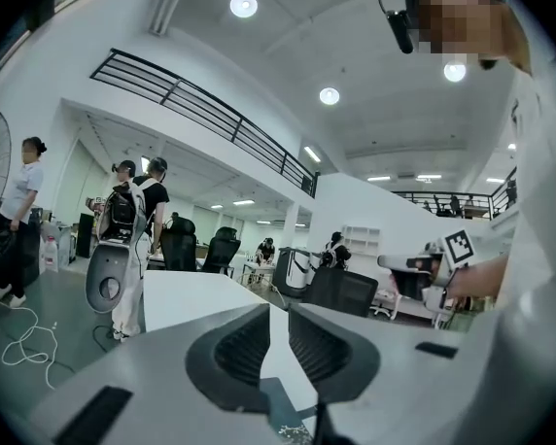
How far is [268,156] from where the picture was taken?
12.166 feet

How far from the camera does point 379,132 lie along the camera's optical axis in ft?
14.72

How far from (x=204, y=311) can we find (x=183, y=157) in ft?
12.35

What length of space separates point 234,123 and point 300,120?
7.817 feet

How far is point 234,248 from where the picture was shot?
6.155ft

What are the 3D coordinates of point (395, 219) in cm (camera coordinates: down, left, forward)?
(-10.9, -278.4, 294.4)

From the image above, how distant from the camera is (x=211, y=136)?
237.3cm

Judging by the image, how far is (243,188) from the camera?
4.44 metres

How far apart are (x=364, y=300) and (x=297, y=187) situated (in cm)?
378.5

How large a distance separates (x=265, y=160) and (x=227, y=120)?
4.375ft

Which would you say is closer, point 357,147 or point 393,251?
point 393,251

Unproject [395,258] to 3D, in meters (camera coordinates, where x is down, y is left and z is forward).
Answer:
(0.072, -0.239, 0.246)

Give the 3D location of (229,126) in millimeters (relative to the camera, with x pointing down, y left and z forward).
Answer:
(-2092, 1036, 2798)

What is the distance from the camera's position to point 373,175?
6833 millimetres

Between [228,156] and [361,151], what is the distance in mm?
5949

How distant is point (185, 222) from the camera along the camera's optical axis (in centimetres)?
140.7

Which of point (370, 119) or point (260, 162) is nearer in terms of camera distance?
point (260, 162)

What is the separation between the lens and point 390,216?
3.03 m

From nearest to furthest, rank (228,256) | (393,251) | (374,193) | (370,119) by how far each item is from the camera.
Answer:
(228,256)
(393,251)
(374,193)
(370,119)

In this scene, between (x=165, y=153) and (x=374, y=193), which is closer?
(x=165, y=153)

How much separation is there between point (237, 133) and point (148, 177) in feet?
8.47

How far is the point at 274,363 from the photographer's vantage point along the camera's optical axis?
1.023 feet

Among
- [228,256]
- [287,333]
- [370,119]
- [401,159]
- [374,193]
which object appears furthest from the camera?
[401,159]
